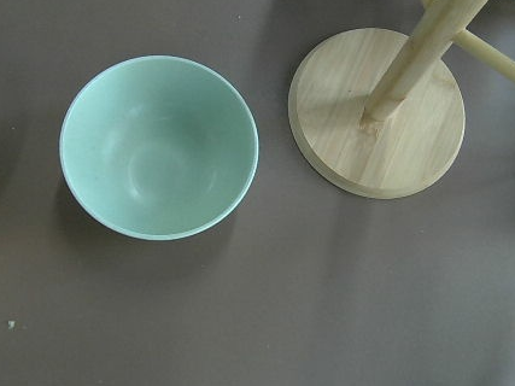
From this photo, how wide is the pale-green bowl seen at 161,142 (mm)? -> I'd say 132 millimetres.
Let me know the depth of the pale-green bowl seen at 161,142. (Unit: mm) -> Its depth is about 431 millimetres.
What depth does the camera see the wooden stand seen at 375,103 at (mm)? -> 435 millimetres.
